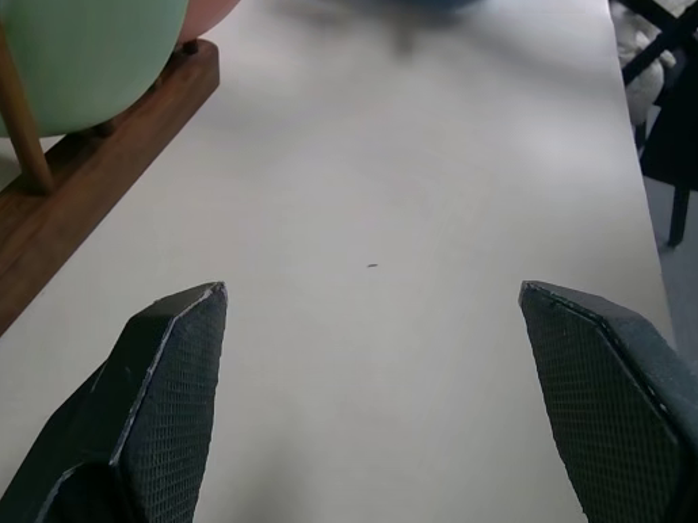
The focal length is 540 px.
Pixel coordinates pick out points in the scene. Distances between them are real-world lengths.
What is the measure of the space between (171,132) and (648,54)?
1138mm

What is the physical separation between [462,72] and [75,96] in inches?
9.02

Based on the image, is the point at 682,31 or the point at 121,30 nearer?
the point at 121,30

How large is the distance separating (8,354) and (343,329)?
0.103 m

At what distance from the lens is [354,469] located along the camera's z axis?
14.6 cm

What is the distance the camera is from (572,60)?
35.6 cm

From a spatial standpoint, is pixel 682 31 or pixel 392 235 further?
pixel 682 31

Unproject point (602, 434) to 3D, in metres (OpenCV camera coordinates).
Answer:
(0.035, 0.024, 0.076)

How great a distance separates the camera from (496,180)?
0.821ft

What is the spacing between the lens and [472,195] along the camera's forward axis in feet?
0.783

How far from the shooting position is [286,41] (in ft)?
1.027

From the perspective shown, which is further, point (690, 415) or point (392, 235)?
point (392, 235)

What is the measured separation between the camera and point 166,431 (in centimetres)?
6.9

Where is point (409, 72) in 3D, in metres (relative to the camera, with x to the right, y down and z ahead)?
(0.035, -0.110, 0.310)

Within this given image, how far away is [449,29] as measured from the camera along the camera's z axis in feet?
1.179

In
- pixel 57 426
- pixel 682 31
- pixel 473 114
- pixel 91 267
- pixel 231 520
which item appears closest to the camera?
pixel 57 426

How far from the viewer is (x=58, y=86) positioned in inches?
6.14

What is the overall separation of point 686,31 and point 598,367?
1220 mm

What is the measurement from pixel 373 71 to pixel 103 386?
274mm

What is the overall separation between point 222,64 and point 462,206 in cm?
15.4

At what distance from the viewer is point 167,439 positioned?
2.72 inches

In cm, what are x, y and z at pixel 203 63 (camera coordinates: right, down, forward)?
(-6.9, -9.5, 25.1)

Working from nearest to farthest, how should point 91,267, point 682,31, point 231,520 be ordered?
point 231,520, point 91,267, point 682,31
